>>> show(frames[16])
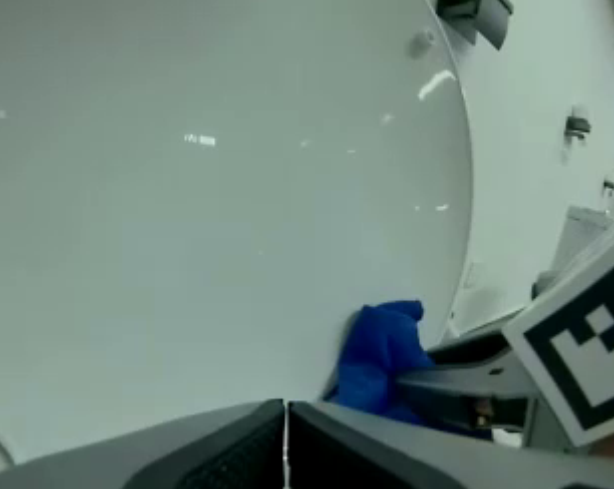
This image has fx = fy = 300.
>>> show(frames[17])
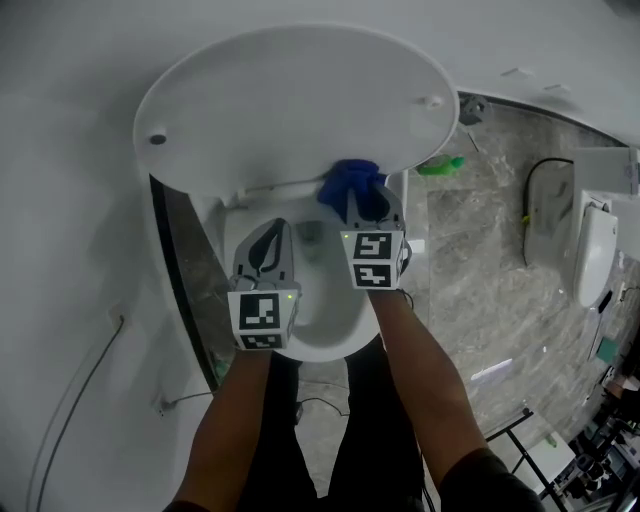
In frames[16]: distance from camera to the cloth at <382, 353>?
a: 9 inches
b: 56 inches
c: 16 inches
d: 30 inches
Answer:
a: 9 inches
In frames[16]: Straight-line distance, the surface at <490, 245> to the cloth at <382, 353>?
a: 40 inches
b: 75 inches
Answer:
a: 40 inches
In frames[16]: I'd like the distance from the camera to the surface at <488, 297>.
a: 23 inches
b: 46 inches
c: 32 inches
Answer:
b: 46 inches
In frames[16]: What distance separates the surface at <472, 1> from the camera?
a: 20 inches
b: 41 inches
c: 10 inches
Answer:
a: 20 inches
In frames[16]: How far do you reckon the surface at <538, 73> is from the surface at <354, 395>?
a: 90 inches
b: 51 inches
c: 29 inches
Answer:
b: 51 inches
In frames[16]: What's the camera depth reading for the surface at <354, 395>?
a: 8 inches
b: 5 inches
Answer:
a: 8 inches
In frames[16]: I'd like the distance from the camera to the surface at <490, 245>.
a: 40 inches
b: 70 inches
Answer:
a: 40 inches
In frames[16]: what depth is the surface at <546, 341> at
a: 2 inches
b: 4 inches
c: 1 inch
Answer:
b: 4 inches
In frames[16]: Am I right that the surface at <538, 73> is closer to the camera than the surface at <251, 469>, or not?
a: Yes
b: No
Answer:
b: No
